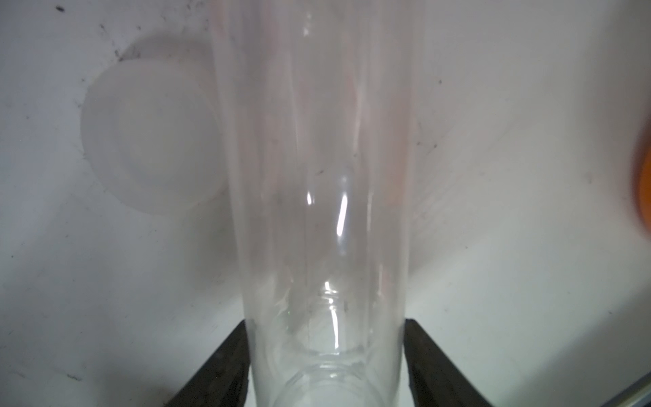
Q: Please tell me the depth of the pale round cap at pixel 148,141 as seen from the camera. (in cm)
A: 10.1 cm
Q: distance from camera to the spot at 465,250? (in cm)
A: 10.8 cm
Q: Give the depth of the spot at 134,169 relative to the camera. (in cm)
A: 10.4 cm
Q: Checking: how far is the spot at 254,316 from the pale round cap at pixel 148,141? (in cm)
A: 9.2 cm
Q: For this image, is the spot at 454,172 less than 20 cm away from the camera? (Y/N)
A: Y
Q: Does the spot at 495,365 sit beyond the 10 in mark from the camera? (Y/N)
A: N
